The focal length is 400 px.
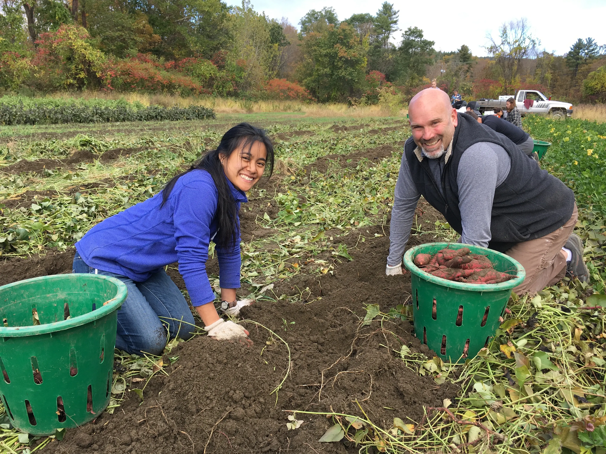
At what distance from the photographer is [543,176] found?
8.61 ft

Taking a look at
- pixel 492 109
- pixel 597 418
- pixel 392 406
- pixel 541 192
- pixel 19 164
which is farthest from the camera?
pixel 492 109

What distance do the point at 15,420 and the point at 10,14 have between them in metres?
34.5

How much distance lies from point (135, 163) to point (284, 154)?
2763mm

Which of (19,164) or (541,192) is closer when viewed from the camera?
(541,192)

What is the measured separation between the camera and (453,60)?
2297 inches

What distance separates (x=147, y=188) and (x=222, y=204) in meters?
3.22

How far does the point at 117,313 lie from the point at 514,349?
2.11 metres

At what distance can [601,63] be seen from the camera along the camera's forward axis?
1444 inches

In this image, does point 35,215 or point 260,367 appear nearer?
point 260,367

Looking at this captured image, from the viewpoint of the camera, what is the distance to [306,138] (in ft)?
36.2

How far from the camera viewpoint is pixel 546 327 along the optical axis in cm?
231

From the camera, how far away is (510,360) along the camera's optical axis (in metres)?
2.10

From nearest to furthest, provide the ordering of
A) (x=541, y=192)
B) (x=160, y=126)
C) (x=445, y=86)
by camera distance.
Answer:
(x=541, y=192), (x=160, y=126), (x=445, y=86)

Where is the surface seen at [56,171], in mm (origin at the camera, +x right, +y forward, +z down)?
(-3712, 6020, -843)

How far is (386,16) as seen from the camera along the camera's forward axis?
4859 cm

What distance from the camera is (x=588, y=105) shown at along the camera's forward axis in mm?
26609

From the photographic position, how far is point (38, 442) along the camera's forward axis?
5.67 feet

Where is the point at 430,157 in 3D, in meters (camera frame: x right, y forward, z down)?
(0.77, 2.41, -0.42)

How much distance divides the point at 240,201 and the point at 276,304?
85cm

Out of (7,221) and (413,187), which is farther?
(7,221)

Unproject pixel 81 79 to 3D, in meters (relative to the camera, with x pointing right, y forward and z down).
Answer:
(-13.70, 24.73, -9.14)

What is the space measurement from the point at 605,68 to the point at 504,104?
43.5 feet
